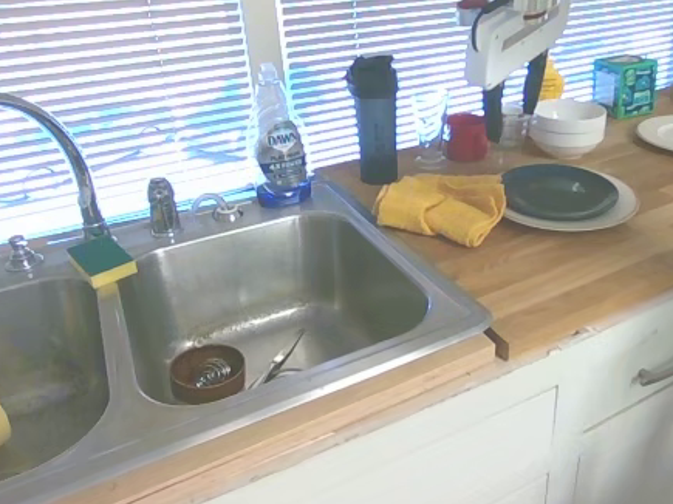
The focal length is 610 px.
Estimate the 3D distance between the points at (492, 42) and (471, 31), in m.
0.029
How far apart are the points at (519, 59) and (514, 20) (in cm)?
5.9
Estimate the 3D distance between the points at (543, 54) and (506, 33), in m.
0.134
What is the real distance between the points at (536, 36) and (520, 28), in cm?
4.2
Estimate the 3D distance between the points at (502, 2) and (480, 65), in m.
0.074
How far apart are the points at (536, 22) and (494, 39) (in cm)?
10.0
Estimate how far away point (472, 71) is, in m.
0.715
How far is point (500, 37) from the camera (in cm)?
69.6
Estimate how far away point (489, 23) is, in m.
0.686
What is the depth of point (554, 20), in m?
0.789
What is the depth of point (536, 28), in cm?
75.7
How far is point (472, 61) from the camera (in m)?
0.708
